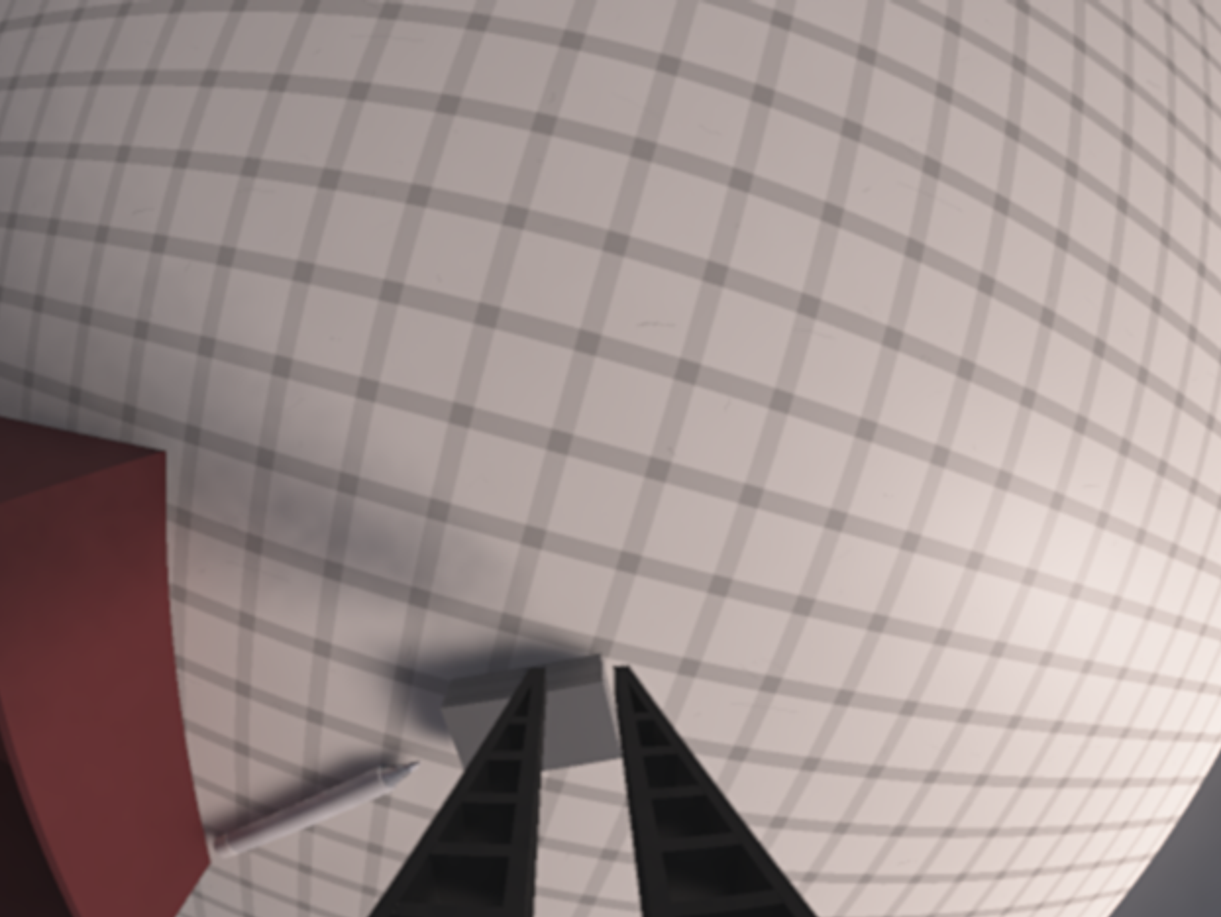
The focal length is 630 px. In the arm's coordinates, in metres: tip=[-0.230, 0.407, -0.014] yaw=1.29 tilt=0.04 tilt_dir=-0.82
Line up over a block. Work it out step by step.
Block: at (568, 711)
Where the gripper would land: (580, 629)
Gap right in the picture: about -0.004 m
Gap up in the picture: about -0.019 m
Picture right, in the arm's axes = (cos(yaw), sin(yaw)) = (cos(1.29), sin(1.29)) = (0.277, 0.961)
Picture up, in the arm's axes = (-sin(yaw), cos(yaw)) = (-0.961, 0.277)
Move = gap right * picture right + gap up * picture up = -0.004 * (0.277, 0.961) + (-0.019) * (-0.961, 0.277) = (0.017, -0.009) m
New position = tip + move = (-0.230, 0.407) + (0.017, -0.009) = (-0.213, 0.398) m
Distance to move = sqrt(0.017^2 + (-0.009)^2) = 0.019 m
Already lined up (within 0.02 m)? 0.019 < 0.02, so yes
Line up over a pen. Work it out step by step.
Pen: at (315, 809)
Where the gripper would land: (580, 629)
Gap right in the picture: about -0.101 m
Gap up in the picture: about -0.075 m
Picture right, in the arm's axes = (cos(yaw), sin(yaw)) = (cos(1.29), sin(1.29)) = (0.277, 0.961)
Picture up, in the arm's axes = (-sin(yaw), cos(yaw)) = (-0.961, 0.277)
Move = gap right * picture right + gap up * picture up = -0.101 * (0.277, 0.961) + (-0.075) * (-0.961, 0.277) = (0.044, -0.118) m
New position = tip + move = (-0.230, 0.407) + (0.044, -0.118) = (-0.186, 0.289) m
Distance to move = sqrt(0.044^2 + (-0.118)^2) = 0.126 m
Already lined up (within 0.02 m)? 0.126 >= 0.02, so no
